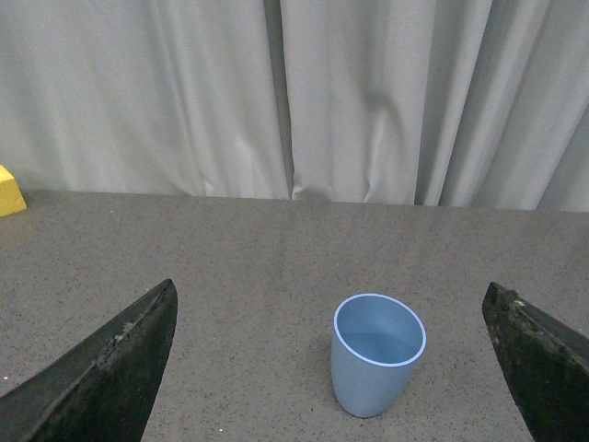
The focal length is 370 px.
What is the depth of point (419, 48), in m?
0.54
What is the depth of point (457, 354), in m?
0.42
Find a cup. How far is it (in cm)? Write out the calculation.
Location: (379, 335)
Endpoints: (378, 295), (378, 413)
Size in the image = 413 - 295 = 118 px
Actual size ~ 11.1 cm
Depth = focal length * actual size / size in the image = 370 * 11.1 / 118 = 34.8 cm
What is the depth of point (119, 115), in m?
0.60
